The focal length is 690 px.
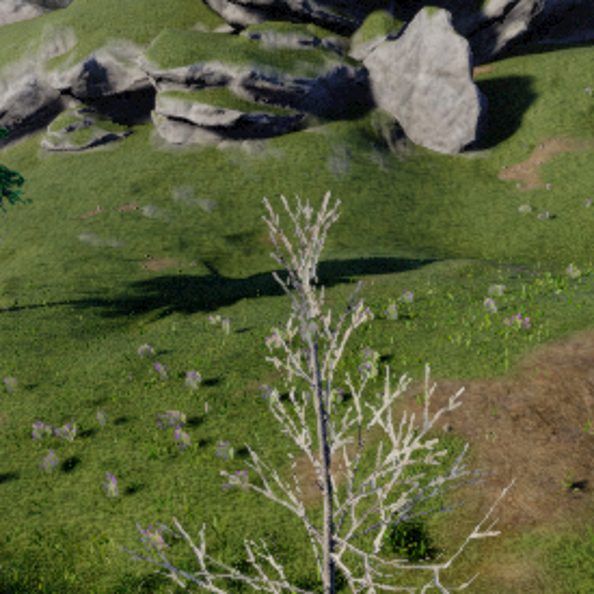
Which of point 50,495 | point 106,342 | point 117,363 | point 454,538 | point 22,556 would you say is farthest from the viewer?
point 106,342

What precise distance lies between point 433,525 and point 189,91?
39.9 metres

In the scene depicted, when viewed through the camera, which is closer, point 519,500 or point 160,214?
point 519,500

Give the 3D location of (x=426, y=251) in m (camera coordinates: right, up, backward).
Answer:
(6.85, 2.20, -39.39)

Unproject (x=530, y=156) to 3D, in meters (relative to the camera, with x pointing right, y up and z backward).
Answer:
(14.73, 8.64, -48.14)

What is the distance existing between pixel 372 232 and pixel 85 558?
2886 cm

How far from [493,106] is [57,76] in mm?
31813

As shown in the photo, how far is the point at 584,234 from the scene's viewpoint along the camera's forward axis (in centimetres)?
3958

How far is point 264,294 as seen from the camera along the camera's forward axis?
31315 mm

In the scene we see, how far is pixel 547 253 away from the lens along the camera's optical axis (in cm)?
3840

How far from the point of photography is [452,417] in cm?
1750

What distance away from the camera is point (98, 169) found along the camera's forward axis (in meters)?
46.8

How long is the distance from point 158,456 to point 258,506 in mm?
3832

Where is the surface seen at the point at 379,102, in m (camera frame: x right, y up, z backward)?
(5.53, 13.51, -52.77)

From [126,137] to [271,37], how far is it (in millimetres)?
12500

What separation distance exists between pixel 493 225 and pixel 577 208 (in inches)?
180

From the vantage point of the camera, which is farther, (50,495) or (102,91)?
(102,91)

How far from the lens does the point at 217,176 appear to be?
149 ft

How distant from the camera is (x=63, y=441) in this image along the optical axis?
19733 millimetres

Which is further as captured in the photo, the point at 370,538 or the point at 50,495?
the point at 50,495

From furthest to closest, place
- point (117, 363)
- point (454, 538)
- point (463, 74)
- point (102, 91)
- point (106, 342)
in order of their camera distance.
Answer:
point (102, 91)
point (463, 74)
point (106, 342)
point (117, 363)
point (454, 538)

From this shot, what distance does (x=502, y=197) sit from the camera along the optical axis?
4496 cm

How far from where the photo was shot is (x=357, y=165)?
46892 millimetres
